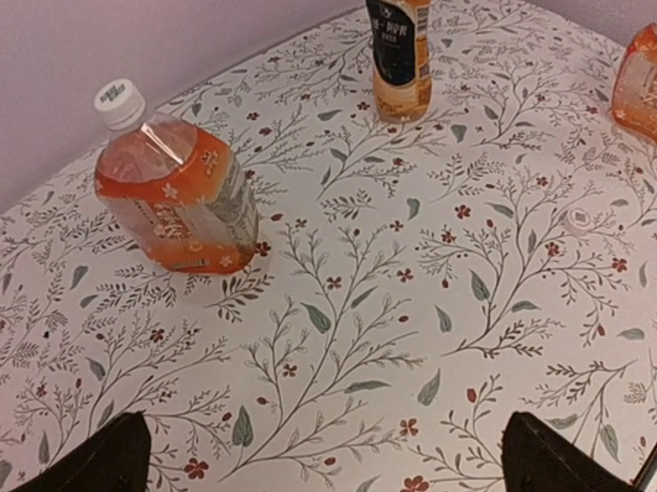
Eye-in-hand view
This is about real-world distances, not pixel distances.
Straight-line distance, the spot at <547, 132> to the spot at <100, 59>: 59.0 centimetres.
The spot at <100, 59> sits 47.9 centimetres from the camera.
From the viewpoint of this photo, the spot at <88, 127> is 52.7 centimetres away.
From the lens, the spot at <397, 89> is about 44.0 centimetres away.
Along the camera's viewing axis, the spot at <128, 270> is 40.0 centimetres out.
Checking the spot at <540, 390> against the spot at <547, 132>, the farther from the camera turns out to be the spot at <547, 132>.
